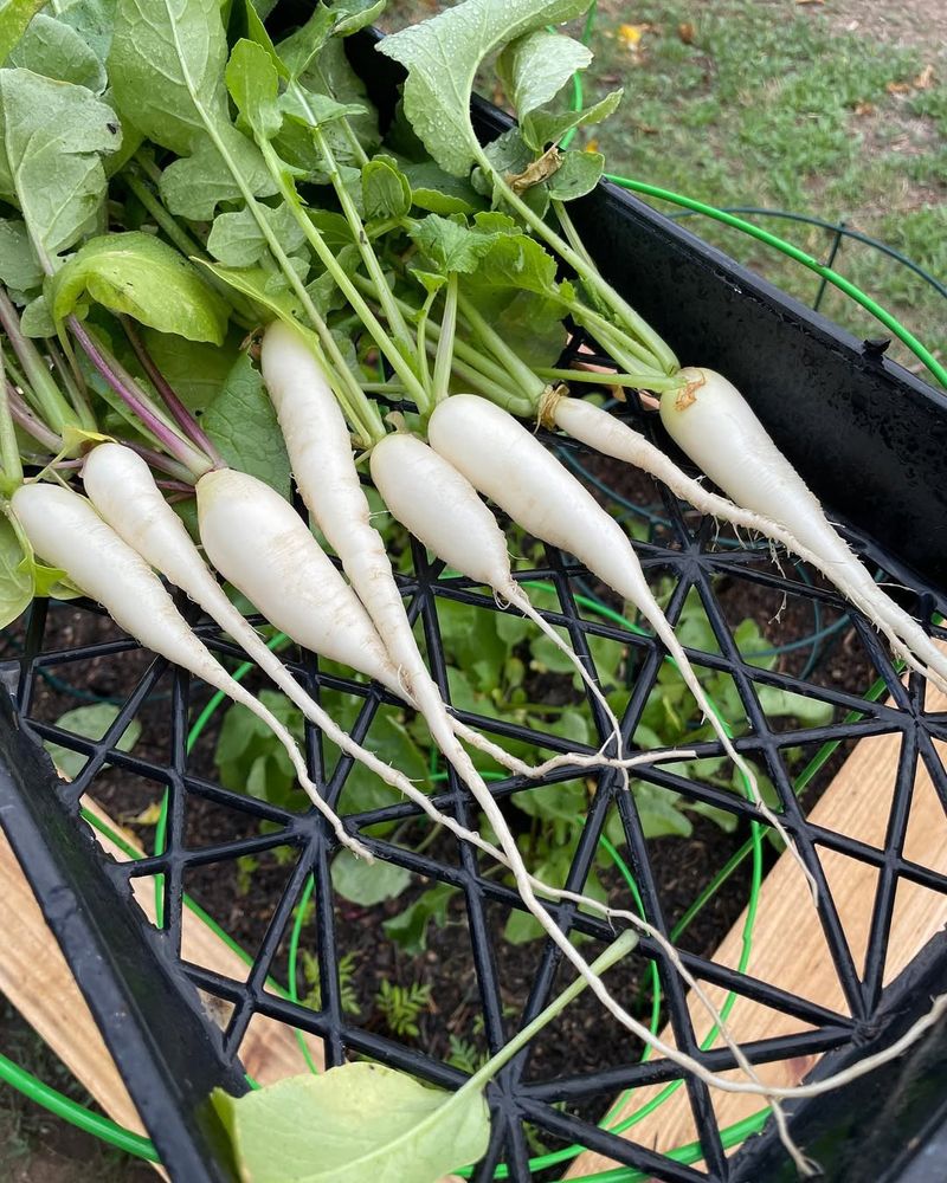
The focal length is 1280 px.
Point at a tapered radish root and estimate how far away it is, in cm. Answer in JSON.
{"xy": [380, 589], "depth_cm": 42.3}
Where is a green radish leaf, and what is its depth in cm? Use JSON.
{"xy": [142, 285], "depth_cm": 39.8}
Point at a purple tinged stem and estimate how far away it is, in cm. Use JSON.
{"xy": [137, 401], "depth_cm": 43.3}
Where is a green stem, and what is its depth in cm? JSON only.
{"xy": [337, 367], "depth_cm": 44.4}
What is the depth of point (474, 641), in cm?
57.9
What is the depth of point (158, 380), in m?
0.445
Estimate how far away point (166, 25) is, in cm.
41.4
